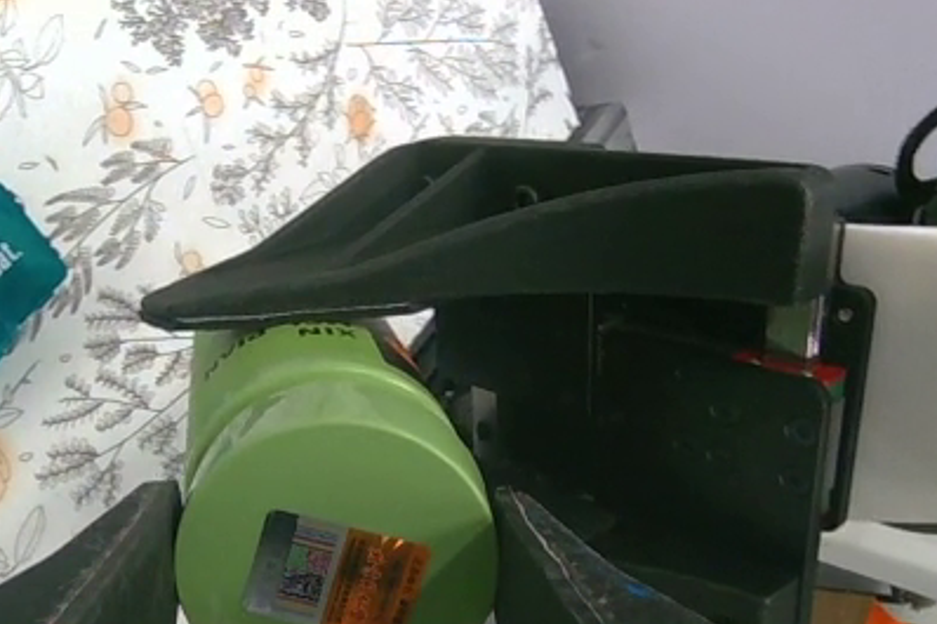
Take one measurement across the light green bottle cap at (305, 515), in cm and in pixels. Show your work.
True span ~ 4.4 cm
Endpoints: (184, 515), (490, 515)
Span in the image = 490 - 184 = 306 px
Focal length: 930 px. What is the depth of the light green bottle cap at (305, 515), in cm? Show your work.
Depth = focal length * true span / span in the image = 930 * 4.4 / 306 = 13.4 cm
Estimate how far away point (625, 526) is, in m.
0.197
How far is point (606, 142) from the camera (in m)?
0.632
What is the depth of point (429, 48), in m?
0.481
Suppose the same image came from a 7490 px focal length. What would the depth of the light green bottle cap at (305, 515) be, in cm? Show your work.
Depth = focal length * true span / span in the image = 7490 * 4.4 / 306 = 107.7 cm
